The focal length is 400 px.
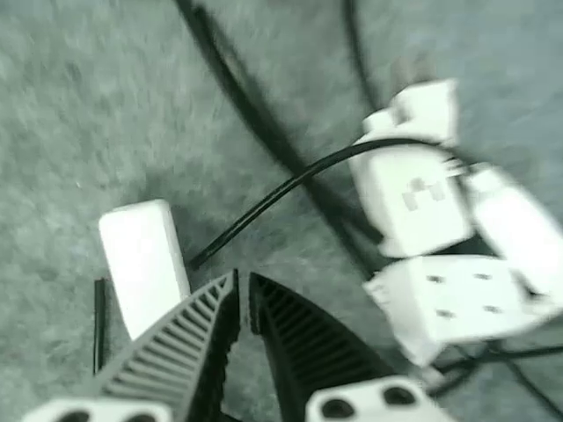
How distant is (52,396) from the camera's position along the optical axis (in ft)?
0.479

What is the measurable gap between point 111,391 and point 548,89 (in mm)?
212

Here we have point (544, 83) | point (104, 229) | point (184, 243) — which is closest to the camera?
point (104, 229)

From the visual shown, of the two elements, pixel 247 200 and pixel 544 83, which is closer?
pixel 247 200

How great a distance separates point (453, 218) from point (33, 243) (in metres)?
0.155

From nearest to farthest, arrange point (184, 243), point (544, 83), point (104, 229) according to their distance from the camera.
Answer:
1. point (104, 229)
2. point (184, 243)
3. point (544, 83)

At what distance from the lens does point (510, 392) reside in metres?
0.184

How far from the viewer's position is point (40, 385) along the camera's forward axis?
0.145 m

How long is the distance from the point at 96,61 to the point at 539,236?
17.9 centimetres

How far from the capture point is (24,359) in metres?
0.144

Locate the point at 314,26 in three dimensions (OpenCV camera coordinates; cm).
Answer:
(1.4, -7.6, 16.5)

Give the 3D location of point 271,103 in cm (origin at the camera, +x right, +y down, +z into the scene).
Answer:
(-0.3, -4.4, 16.1)

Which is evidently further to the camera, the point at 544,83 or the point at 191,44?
the point at 544,83

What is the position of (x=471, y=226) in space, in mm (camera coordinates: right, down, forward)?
(73, 6, 153)

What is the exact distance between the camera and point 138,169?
0.151 meters

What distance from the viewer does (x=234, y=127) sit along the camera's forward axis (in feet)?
0.518

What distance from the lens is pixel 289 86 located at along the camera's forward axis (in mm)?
162

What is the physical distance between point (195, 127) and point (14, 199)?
0.228 ft

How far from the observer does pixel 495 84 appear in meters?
0.180

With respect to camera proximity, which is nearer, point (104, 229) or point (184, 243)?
point (104, 229)

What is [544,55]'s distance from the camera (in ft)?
0.606

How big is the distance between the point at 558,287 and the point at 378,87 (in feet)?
0.354

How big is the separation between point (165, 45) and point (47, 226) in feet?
0.265
